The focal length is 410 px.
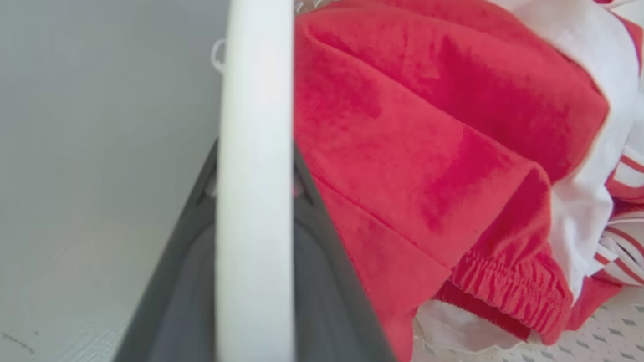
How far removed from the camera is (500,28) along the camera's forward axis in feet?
0.505

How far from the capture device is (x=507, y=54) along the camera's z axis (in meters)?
0.147

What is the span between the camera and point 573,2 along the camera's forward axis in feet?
0.550

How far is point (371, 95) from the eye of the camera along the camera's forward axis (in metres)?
0.131
